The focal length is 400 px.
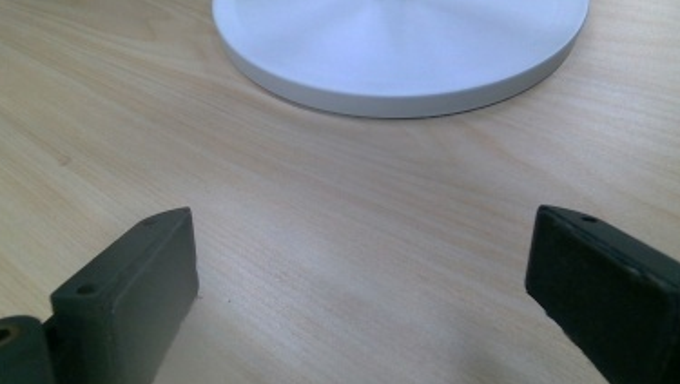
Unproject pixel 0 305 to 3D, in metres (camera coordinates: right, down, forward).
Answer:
(-0.120, 0.040, 0.134)

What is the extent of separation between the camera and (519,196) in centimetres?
15.3

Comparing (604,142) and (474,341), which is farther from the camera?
(604,142)

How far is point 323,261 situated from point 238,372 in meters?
0.045

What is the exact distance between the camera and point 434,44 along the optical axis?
194 millimetres

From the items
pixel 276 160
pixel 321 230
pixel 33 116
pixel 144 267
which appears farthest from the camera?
pixel 33 116

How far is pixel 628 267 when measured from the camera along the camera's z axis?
67 millimetres

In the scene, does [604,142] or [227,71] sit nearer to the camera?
[604,142]

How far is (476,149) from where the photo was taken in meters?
0.168

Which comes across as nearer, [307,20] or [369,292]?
[369,292]

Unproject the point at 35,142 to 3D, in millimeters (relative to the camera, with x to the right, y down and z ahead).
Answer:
(-146, -24, 182)

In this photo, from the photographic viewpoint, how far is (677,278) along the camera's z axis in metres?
0.063

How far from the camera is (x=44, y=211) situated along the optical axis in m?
0.158

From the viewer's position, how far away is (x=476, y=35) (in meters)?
0.196

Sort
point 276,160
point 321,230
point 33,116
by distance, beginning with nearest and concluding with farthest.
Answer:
point 321,230 → point 276,160 → point 33,116

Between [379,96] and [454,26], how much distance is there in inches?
2.60

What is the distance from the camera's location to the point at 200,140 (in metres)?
0.178

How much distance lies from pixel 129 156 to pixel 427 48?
0.486 feet

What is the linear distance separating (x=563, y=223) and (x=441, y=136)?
9.9 cm

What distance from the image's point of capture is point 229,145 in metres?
0.175

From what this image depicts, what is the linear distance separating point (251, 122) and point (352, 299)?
0.097m

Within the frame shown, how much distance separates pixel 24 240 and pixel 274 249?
0.101 metres

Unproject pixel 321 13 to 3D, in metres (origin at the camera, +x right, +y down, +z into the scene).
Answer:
(-0.010, -0.098, 0.217)
